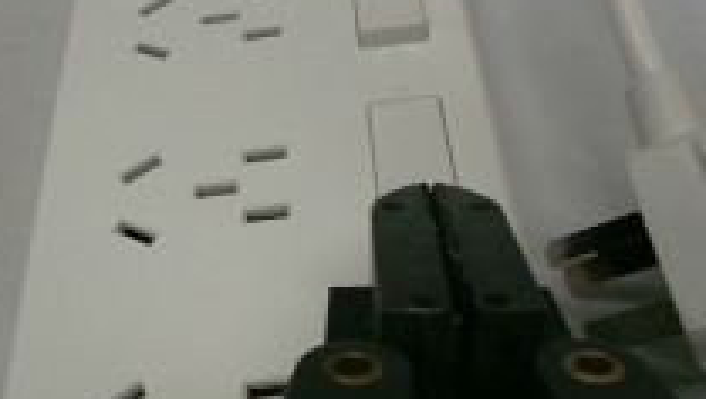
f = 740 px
Query: From this vantage point, how far off is the spot at pixel <694, 167>? I need it in centimeters.
Result: Looks like 11 centimeters.
Query: Under 20 centimeters from the camera, the spot at pixel <180, 231>? Answer yes or no.
Result: Yes.
Query: how far the spot at pixel <160, 82> from the spot at pixel <694, 167>
I need it in centimeters.
Result: Best guess: 10 centimeters.
Query: Determine the distance from the spot at pixel <366, 231> to the spot at pixel <700, 163>. I need it in centimeters.
Result: Roughly 5 centimeters.
Query: How far does the spot at pixel <366, 231> lie from the point of view of this shot? I need it in centimeters.
Result: 12 centimeters.
